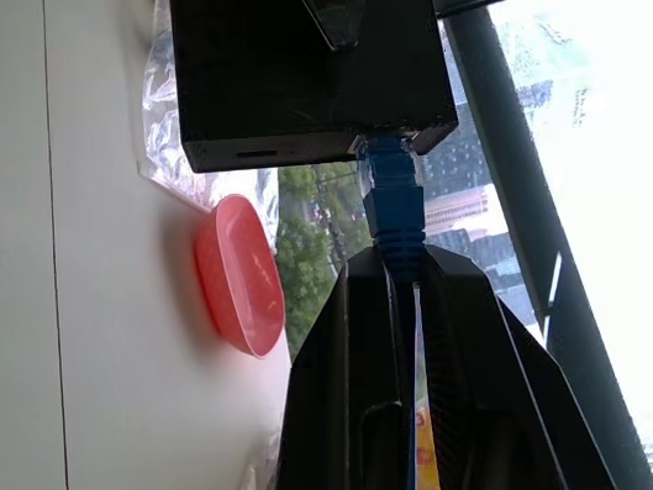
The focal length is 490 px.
What distance separates the plug at (389, 196) from the camera?
A. 10 cm
B. 15 cm
A. 10 cm
Where along the depth axis is the spot at pixel (52, 230), counting from the camera?
A. 43 cm
B. 28 cm
B. 28 cm
How far is the spot at pixel (147, 72) to the spot at pixel (52, 230)?
A. 33 cm
B. 21 cm
B. 21 cm
Find the distance between the spot at pixel (312, 19) and the camera.
A. 18 cm
B. 10 cm
B. 10 cm
